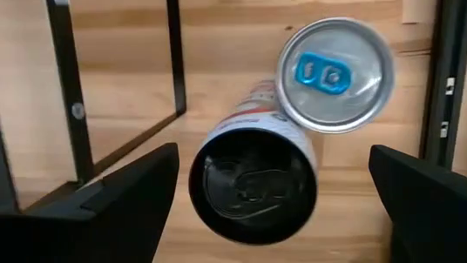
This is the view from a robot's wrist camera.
Does the can @ (335, 71) measure less than 10 cm from side to side?
Answer:
Yep.
What distance is the can @ (335, 71) from the camera at?
Answer:
It's 12.4 cm away.
